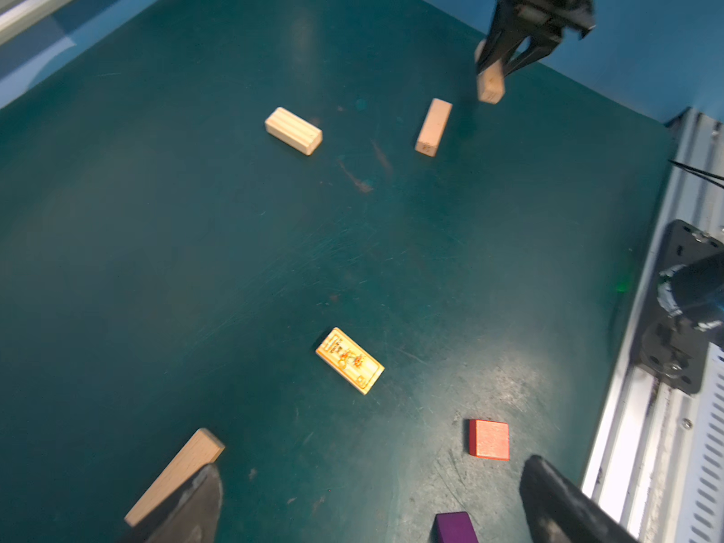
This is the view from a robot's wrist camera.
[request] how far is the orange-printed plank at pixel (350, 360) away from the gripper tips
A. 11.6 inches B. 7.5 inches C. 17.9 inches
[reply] B
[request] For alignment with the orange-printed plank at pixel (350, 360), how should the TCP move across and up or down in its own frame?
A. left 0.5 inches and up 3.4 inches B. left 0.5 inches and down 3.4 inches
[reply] B
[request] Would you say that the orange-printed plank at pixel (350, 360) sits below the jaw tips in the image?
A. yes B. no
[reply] B
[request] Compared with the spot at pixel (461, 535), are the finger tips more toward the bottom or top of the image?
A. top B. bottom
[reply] A
